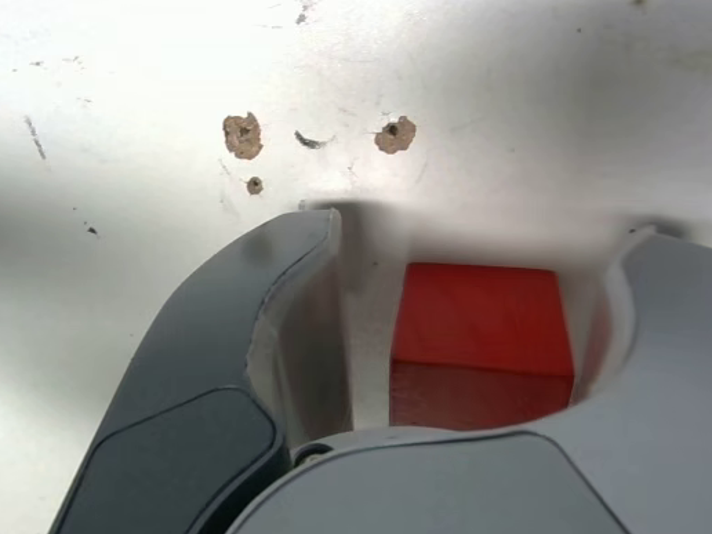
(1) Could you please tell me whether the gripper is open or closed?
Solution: Open
(2) Distance of the point at column 438, row 504 relative to the red cube located at column 483, row 345 (centimetres)? Number only.
Solution: 7.1
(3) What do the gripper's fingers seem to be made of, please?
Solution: They seem to be made of grey plastic.
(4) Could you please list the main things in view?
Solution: Gripper, red block, scuffed white surface
(5) I wonder if the point at column 438, row 504 is further away from the camera than the red cube located at column 483, row 345. Write 1 for yes and 0 for no.
Solution: 0
